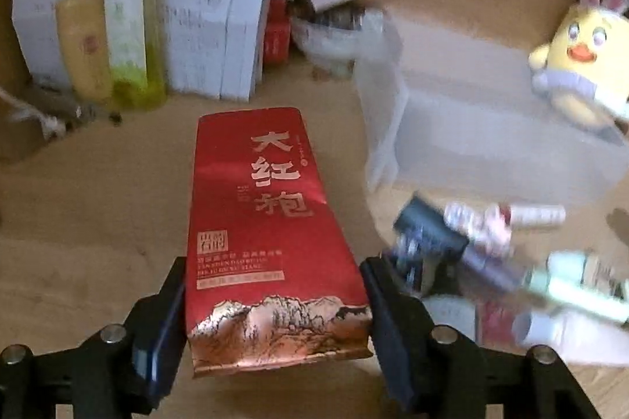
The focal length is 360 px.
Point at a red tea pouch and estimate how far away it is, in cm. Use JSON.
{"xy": [275, 286], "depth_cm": 9.7}
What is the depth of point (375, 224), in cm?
21.6
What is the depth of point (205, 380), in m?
0.137
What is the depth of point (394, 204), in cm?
23.0
